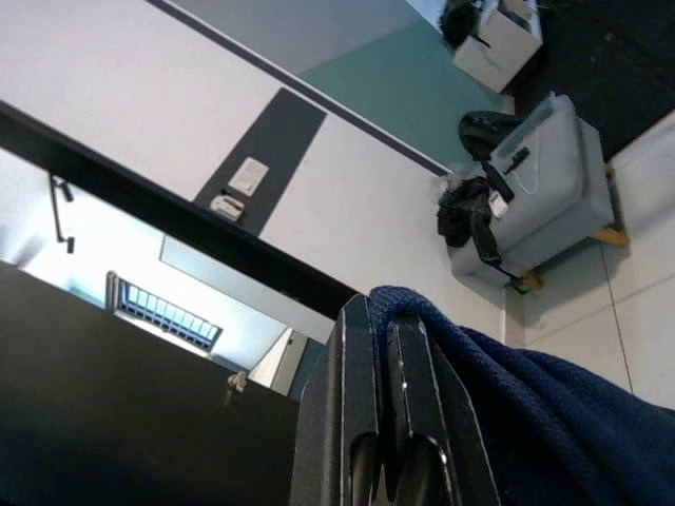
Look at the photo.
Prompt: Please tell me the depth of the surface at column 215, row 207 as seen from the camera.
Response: The camera is 1.190 metres from the surface at column 215, row 207.

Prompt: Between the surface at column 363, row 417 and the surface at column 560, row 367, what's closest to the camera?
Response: the surface at column 363, row 417

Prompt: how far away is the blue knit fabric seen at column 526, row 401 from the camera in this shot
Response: It's roughly 0.090 metres from the lens.

